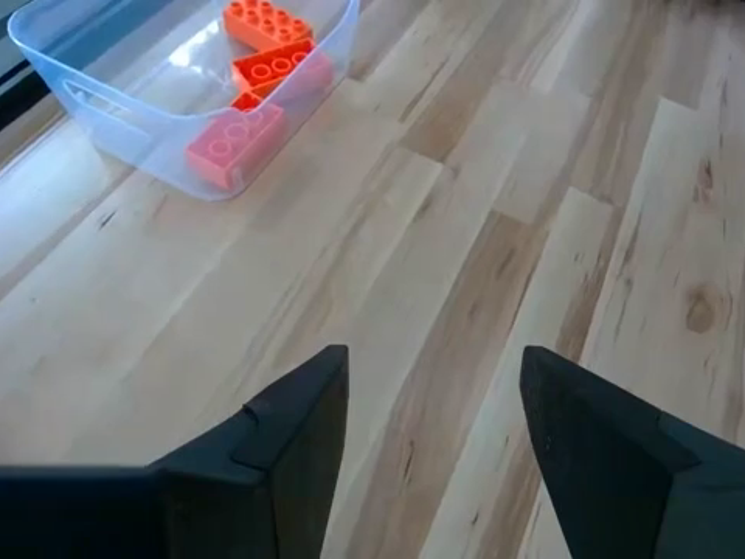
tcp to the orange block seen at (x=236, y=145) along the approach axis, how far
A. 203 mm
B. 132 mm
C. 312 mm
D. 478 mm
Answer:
A
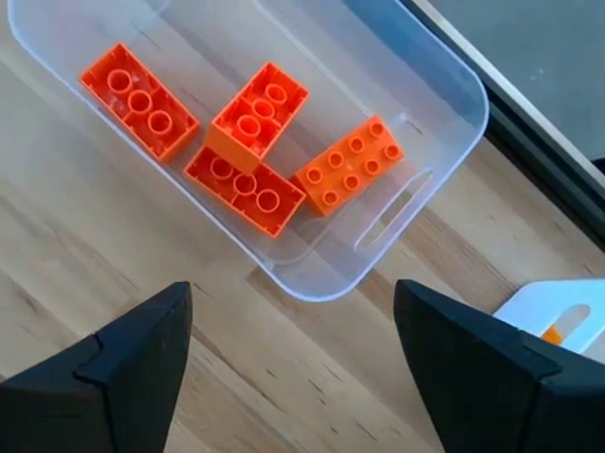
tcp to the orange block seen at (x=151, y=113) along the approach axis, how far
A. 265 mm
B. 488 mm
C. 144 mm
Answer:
C
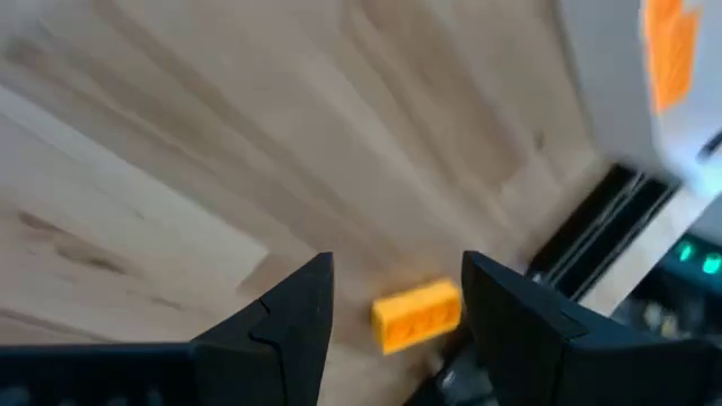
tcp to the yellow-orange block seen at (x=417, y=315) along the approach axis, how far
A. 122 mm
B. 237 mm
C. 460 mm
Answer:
A
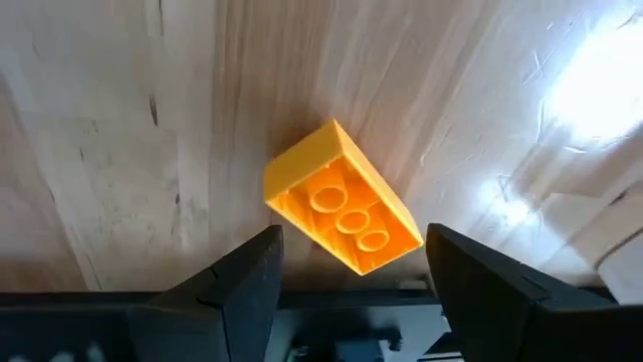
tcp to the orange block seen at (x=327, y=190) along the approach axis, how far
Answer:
9 mm.
